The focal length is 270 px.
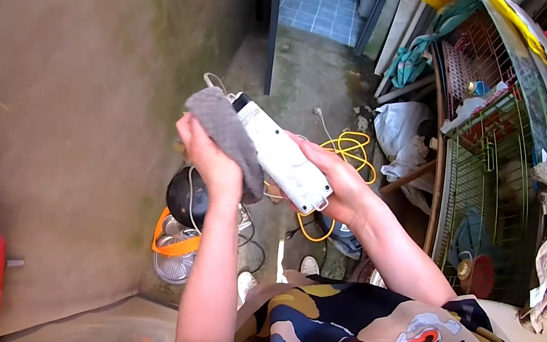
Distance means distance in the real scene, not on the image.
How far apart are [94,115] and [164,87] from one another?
38.3 cm

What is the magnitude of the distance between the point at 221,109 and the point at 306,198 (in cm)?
15.6

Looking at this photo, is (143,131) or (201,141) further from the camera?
(143,131)

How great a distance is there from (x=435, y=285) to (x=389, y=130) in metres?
1.263

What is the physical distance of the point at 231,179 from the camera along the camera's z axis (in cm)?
35.2

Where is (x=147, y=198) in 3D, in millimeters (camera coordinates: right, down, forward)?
(-523, 105, 1055)

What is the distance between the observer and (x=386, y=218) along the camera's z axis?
0.324 metres

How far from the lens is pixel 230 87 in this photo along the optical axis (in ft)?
4.955

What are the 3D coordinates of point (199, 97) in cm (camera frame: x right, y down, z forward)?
(-9.4, -10.0, 34.8)

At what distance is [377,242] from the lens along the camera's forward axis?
0.329 meters

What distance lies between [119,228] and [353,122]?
1413 mm

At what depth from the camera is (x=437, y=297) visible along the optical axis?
28.6 cm

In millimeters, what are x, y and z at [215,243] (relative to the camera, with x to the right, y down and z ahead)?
(-75, 94, 341)

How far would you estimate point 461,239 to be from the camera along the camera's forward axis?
2.330ft

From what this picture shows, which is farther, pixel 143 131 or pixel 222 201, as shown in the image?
pixel 143 131

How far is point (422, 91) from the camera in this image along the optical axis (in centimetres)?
164.3

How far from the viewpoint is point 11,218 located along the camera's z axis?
365 millimetres

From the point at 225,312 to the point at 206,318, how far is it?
0.029m

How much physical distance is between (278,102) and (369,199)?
129.6cm

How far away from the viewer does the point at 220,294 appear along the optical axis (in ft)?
1.090
